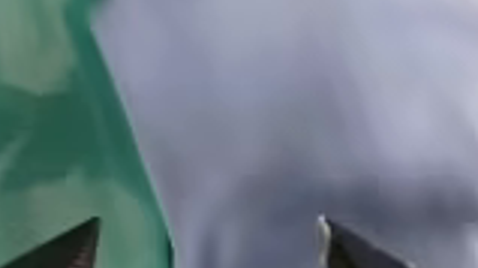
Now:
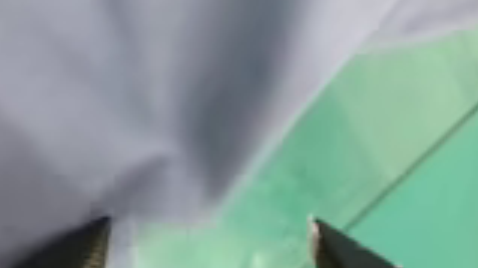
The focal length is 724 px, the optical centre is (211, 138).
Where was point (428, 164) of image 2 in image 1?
out of view
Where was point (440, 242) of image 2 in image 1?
out of view
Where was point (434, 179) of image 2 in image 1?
out of view
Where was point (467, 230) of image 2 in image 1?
out of view
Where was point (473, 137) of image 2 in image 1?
out of view
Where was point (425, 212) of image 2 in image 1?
out of view
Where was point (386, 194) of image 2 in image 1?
out of view
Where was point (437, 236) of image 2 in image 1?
out of view
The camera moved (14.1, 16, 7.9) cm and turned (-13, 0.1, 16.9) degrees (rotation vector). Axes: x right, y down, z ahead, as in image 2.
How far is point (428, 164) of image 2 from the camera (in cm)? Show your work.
In image 1: out of view, so can't triangulate
Depth by eye ≈ 37.3 cm
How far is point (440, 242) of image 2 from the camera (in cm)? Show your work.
In image 1: out of view, so can't triangulate
Depth by eye ≈ 39.0 cm
